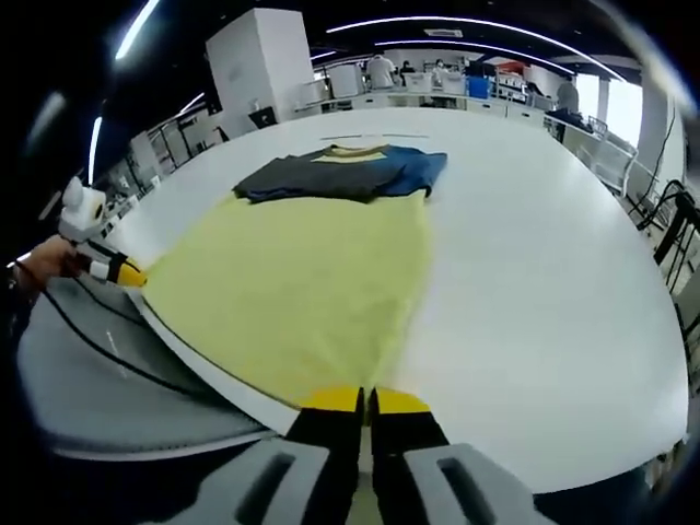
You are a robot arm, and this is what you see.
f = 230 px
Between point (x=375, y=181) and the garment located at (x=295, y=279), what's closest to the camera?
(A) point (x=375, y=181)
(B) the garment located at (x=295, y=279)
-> B
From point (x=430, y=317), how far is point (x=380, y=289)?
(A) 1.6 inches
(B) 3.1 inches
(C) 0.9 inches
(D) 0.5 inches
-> A
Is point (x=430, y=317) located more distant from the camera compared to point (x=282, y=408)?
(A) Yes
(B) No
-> A
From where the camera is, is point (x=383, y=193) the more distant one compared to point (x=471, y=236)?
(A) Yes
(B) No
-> A
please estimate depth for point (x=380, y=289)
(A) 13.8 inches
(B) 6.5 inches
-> B
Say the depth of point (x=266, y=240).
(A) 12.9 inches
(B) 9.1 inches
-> B
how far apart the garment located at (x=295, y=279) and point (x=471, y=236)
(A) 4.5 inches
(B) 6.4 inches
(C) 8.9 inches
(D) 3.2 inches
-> B
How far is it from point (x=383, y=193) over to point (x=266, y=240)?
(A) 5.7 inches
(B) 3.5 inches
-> A
